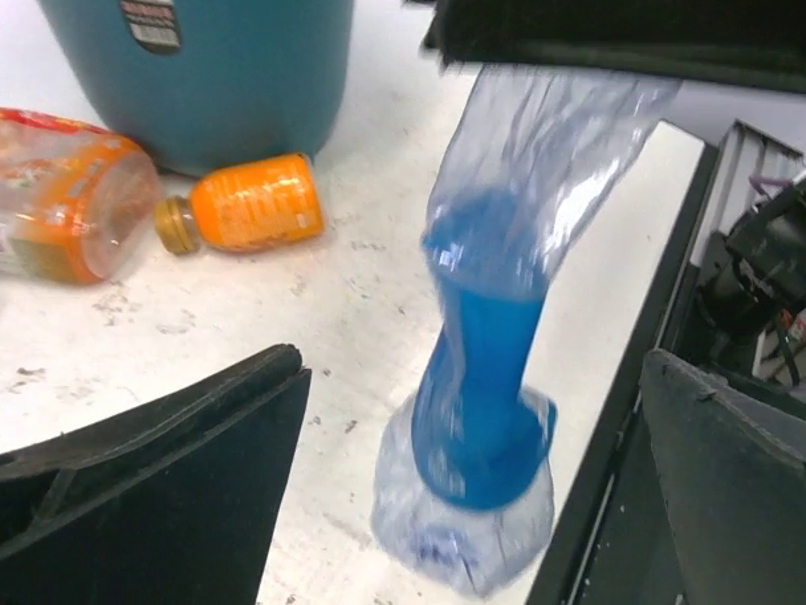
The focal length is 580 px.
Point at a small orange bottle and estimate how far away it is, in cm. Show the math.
Location: (248, 210)
Edge pixels: (157, 230), (314, 191)
Size in pixels = √((314 - 157)² + (230 - 191)²) = 162 px
Real size ≈ 11.5 cm
Distance = focal length · real size / size in pixels = 580 · 11.5 / 162 = 41.2 cm
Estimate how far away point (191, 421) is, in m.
0.094
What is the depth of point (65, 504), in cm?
6.7
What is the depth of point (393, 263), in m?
0.482
